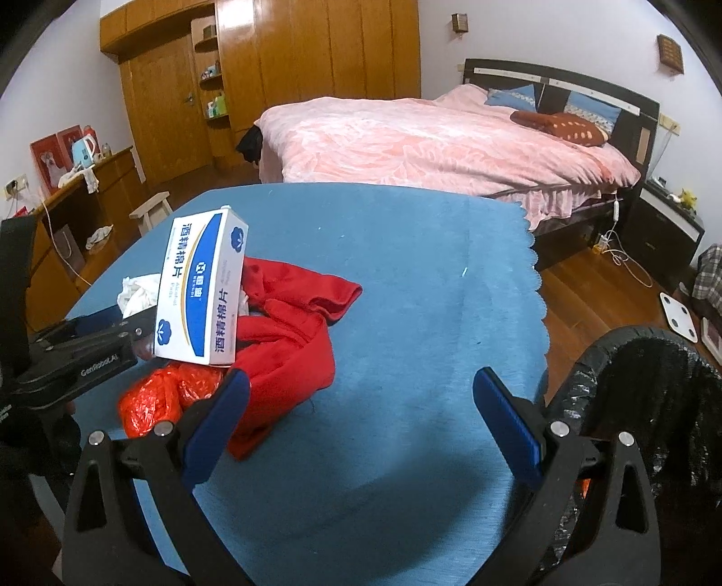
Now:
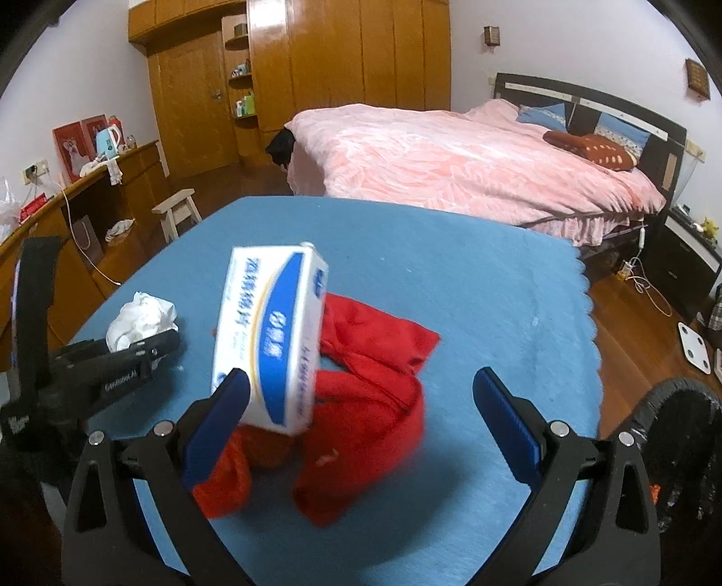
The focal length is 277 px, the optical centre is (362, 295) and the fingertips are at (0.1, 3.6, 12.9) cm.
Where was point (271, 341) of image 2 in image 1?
[195, 286]
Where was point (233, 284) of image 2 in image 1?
[171, 247]
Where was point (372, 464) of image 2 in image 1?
[276, 391]
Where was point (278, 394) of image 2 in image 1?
[200, 331]
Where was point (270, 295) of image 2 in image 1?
[196, 249]
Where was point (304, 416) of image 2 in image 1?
[223, 350]
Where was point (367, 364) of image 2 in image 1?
[281, 307]
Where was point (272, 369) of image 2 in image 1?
[196, 310]
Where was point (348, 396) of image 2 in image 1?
[264, 335]
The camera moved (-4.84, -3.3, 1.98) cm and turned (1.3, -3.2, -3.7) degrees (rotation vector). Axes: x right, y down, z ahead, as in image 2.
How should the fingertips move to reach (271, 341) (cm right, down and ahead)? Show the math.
In image 1: (195, 286)
Lens distortion: too large to triangulate
Depth ≈ 13.9 cm
Right of the camera ≈ -4.8 cm
Down from the camera ≈ 2.4 cm
Offset = (right, down, depth) − fingertips = (-4.8, 2.4, 13.9) − (0.1, 3.6, 12.9) = (-4.9, -1.2, 1.0) cm
Between the fingers? maybe
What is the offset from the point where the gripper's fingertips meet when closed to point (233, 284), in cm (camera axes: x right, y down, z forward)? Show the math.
In image 1: (171, 247)
Lens distortion: too large to triangulate
Depth ≈ 15.2 cm
Right of the camera ≈ -7.7 cm
Down from the camera ≈ -0.7 cm
Offset = (right, down, depth) − fingertips = (-7.7, -0.7, 15.2) − (0.1, 3.6, 12.9) = (-7.8, -4.3, 2.3) cm
Between the fingers? no
